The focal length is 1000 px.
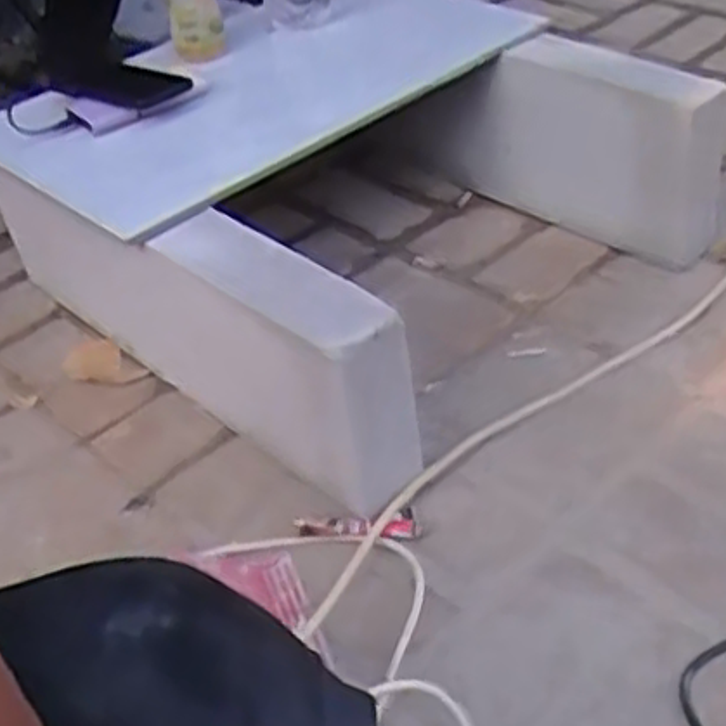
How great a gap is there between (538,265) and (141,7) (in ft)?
3.002

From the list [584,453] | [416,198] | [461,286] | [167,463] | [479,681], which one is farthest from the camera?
[416,198]

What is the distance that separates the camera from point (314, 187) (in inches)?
52.62

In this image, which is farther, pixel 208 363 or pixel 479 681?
pixel 208 363

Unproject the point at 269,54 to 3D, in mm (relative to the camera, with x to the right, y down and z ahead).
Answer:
(-118, -390, 1275)

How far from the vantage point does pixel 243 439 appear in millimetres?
967

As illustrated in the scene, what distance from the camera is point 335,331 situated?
2.507 ft

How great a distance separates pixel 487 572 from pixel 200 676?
20.20 inches

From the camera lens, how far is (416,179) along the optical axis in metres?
1.284

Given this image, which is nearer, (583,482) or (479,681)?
(479,681)

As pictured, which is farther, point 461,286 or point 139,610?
point 461,286

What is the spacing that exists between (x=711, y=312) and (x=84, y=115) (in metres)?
0.683

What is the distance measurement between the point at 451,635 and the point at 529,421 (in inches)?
9.79

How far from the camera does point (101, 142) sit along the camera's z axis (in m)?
1.058

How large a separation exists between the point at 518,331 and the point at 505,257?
0.123 meters

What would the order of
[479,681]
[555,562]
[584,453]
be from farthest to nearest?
1. [584,453]
2. [555,562]
3. [479,681]

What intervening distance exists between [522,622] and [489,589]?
0.043 m

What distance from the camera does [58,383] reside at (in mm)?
1062

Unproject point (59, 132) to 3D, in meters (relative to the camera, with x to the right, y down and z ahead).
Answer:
(-0.312, -0.238, 1.052)

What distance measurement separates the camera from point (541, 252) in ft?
3.736

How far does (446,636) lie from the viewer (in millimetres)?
765

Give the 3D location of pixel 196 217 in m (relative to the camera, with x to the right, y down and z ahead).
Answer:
(-0.149, -0.131, 0.909)

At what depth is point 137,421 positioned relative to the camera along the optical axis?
3.425 ft
